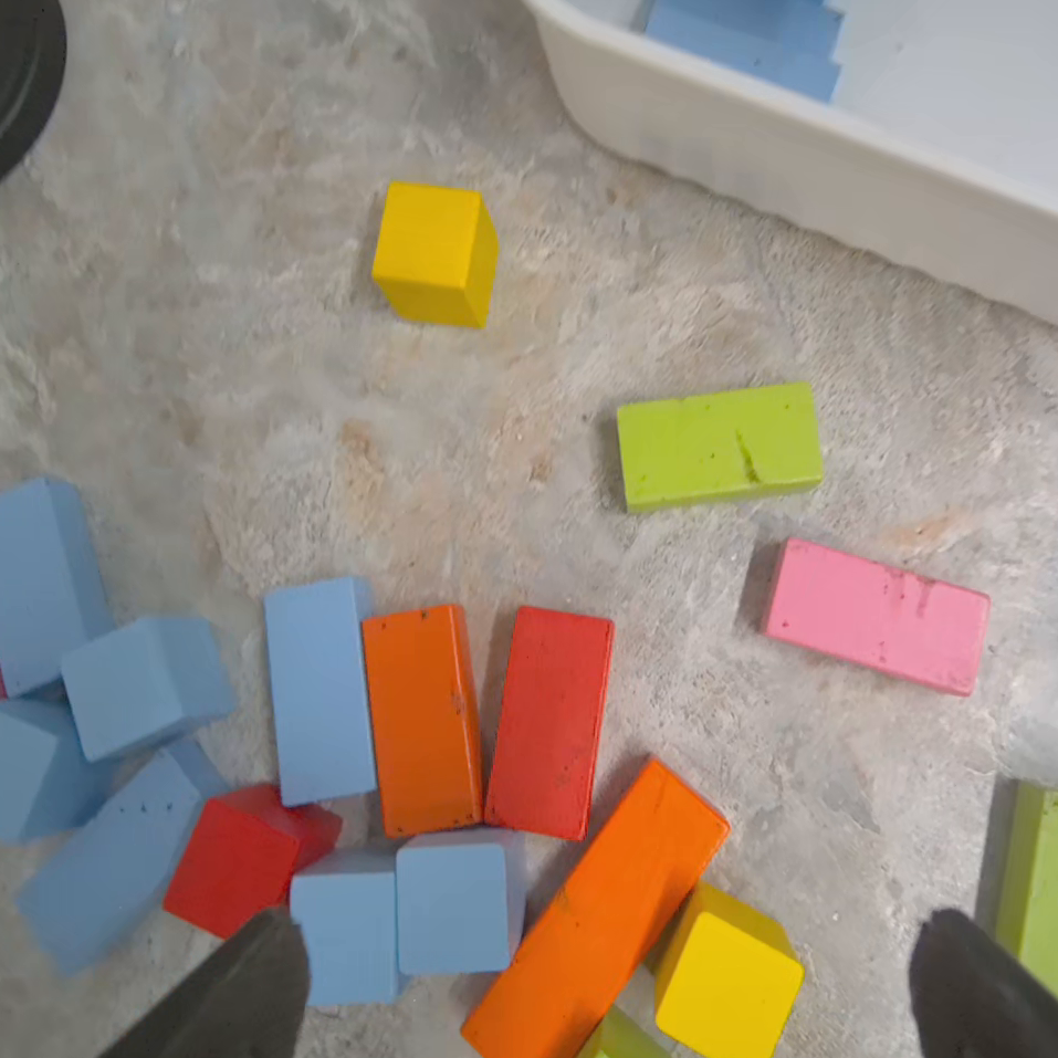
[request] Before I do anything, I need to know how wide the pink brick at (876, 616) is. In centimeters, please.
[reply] Around 2.7 cm
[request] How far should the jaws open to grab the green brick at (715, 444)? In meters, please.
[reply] Around 0.030 m
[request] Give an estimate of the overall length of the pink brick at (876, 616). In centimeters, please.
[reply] Around 6.3 cm
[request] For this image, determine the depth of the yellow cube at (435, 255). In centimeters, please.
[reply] Around 21.8 cm
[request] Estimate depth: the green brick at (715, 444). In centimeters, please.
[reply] Around 22.0 cm
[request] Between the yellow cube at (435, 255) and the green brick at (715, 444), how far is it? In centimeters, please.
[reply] Around 9.8 cm
